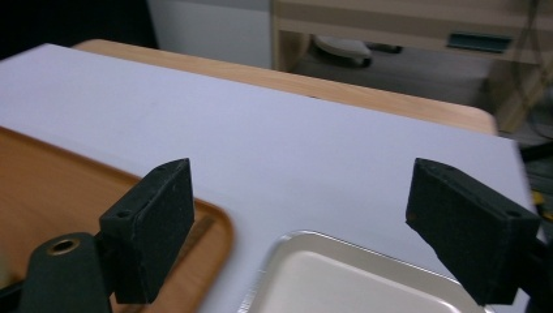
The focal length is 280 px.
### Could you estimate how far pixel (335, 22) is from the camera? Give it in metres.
Estimated at 1.293 m.

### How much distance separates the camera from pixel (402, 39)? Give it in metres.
Its depth is about 1.226 m.

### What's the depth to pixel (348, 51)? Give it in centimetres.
Looks like 175.9 cm.

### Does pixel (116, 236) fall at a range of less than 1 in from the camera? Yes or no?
No.

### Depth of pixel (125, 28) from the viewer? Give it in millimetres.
1360 mm.

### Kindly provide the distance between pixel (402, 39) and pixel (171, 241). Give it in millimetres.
Around 1391 mm.

